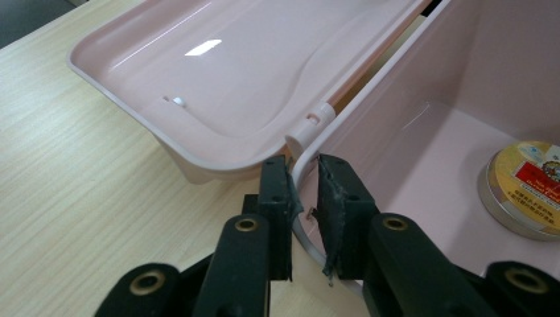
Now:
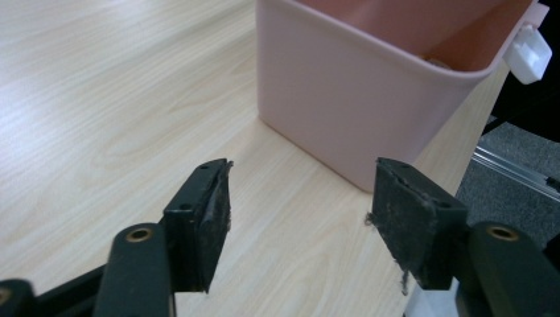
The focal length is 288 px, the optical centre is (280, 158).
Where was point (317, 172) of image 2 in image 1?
out of view
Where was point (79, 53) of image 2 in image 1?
[68, 153]
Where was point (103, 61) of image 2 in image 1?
[96, 165]
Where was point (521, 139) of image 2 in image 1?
out of view
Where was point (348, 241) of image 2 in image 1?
out of view
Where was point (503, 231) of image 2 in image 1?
on the gripper
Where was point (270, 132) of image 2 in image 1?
[317, 296]
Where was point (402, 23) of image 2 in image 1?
[511, 91]
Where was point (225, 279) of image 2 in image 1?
out of view
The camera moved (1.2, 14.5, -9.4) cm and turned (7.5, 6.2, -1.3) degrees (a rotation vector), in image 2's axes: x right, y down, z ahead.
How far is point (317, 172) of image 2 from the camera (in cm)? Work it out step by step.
In image 1: out of view, so can't triangulate
Depth ≈ 25.5 cm
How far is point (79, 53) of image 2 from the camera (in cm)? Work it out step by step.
In image 1: (68, 153)
Lens distortion: small
Without the rotation = (68, 153) rotated by (-7.5, -6.2, 1.3) degrees = (14, 186)
Parallax in y = 186 - 53 = 133 px
Pixels from centre = 186 - 158 = 28 px
Depth = (focal length × move down - pixels from centre × move ahead) / parallax = (288 × 14.5 - 28 × (-9.4)) / 133 = (4176 - (-263.2)) / 133 = 4439.2 / 133 = 33.4 cm
